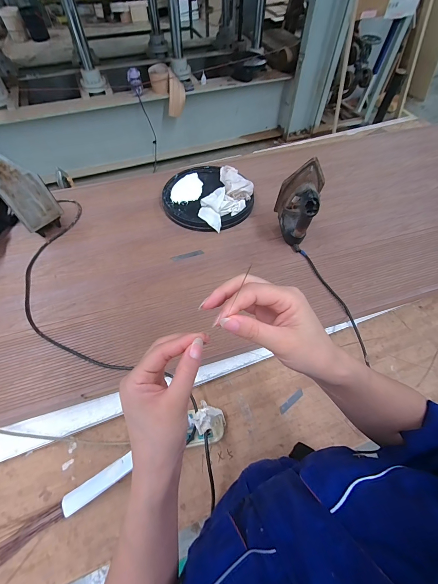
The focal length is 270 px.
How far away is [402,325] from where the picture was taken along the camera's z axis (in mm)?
792

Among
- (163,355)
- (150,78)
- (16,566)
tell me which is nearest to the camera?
(163,355)

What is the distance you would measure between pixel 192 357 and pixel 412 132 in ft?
4.90

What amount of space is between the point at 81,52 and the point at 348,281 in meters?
2.38

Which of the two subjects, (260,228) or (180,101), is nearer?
(260,228)

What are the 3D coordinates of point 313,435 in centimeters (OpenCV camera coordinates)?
(22.3, 33.6, 63.5)

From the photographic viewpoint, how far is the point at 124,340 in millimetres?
684

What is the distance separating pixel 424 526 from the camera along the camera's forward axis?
0.21 meters

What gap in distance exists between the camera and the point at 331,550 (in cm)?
22.3

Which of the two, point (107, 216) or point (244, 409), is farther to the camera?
point (107, 216)

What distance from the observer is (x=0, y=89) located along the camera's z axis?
6.161 feet

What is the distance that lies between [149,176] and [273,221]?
22.22 inches

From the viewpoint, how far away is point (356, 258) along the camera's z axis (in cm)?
82.9

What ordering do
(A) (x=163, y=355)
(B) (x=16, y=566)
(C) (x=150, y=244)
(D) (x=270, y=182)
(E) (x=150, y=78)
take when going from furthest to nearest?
1. (E) (x=150, y=78)
2. (D) (x=270, y=182)
3. (C) (x=150, y=244)
4. (B) (x=16, y=566)
5. (A) (x=163, y=355)

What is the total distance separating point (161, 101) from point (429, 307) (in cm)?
227.4

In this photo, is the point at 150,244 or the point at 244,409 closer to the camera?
the point at 244,409

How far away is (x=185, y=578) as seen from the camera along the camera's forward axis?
0.25m

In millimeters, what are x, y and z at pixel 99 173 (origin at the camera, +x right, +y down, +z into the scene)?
(-1079, -1073, 2454)

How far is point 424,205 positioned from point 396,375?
0.62 m

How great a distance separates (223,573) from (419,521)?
166 millimetres

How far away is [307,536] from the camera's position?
0.24 m

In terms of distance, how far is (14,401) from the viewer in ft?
1.98

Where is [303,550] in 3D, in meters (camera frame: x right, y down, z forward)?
(0.072, 0.223, 0.233)
